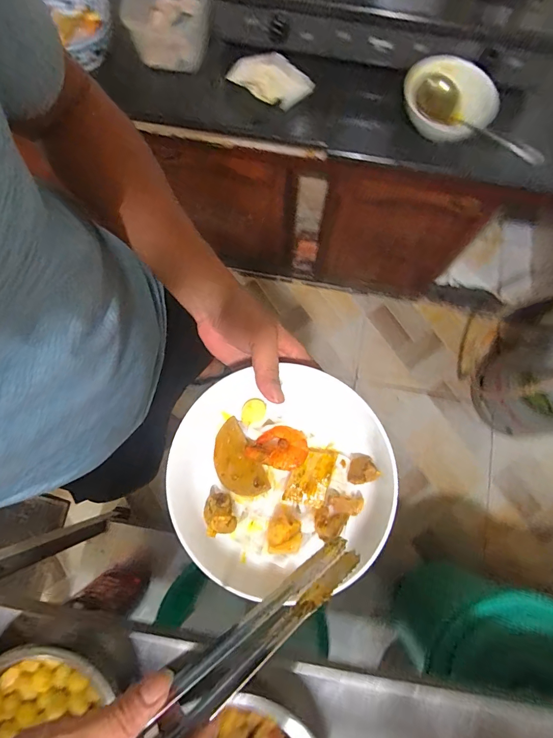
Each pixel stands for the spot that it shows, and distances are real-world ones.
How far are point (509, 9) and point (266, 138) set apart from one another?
18.75 inches

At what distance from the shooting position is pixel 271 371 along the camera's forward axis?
12.77 inches

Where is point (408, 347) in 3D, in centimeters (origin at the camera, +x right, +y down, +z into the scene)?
(47.6, -7.8, 136.4)

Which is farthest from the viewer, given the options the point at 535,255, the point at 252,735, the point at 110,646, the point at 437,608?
the point at 535,255

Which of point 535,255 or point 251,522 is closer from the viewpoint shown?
point 251,522

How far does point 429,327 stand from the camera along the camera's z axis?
4.517 ft

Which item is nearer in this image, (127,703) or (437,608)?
(127,703)

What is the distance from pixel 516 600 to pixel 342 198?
100.8cm

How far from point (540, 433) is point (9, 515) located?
174.8 cm

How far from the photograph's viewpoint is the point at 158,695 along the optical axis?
0.770ft

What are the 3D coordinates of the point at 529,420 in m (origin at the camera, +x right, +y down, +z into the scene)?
(0.834, 0.168, 1.241)

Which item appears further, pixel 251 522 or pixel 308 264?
pixel 308 264

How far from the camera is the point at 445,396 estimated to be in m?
1.32

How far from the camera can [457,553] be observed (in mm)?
1150

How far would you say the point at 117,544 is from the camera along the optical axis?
3.575ft

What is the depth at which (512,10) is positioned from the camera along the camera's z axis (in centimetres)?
66.3

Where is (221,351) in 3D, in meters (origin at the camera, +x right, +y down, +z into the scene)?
(-0.055, -0.017, 0.375)

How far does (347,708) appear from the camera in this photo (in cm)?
49.8

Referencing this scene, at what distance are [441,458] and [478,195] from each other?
831mm

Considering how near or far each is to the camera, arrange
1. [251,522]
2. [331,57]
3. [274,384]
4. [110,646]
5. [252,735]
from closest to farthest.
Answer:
[274,384] → [251,522] → [252,735] → [110,646] → [331,57]

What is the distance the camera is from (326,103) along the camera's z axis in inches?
32.91

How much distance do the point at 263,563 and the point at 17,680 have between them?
1.199 feet
